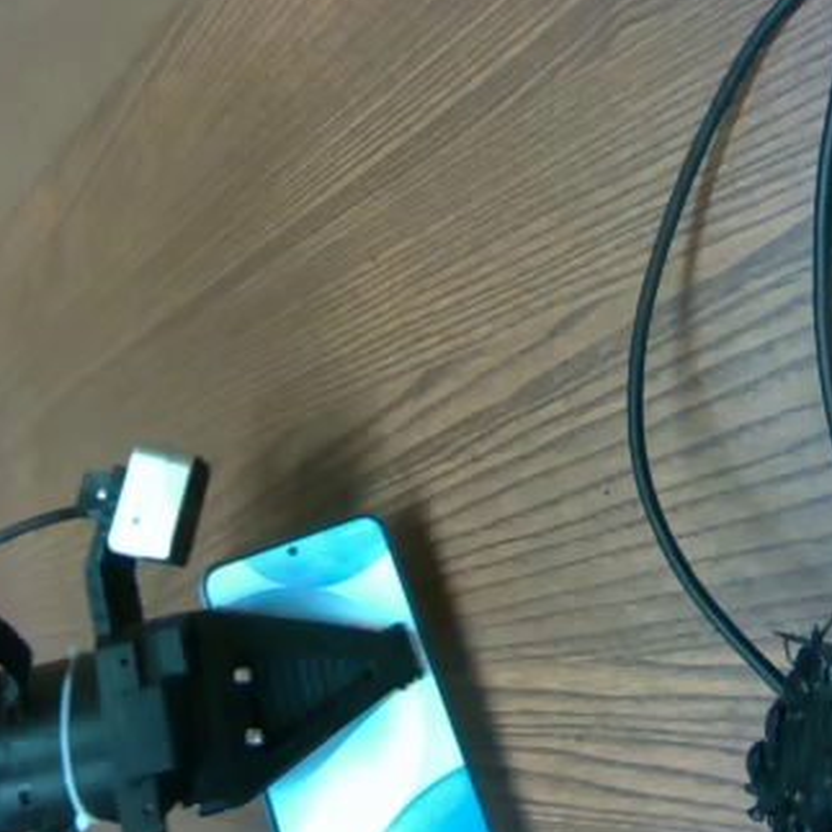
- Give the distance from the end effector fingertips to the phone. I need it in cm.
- 24.4cm
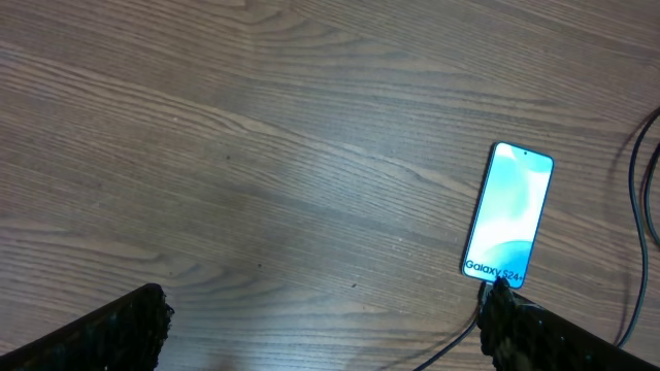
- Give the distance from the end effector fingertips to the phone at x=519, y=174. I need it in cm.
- 36.1cm
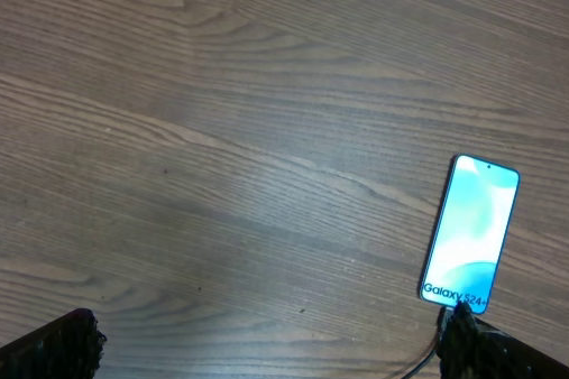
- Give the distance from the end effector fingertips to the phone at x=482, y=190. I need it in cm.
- 36.1cm
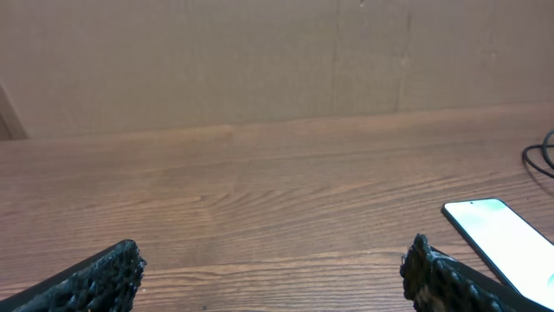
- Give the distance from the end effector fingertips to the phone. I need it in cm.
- 31.7cm
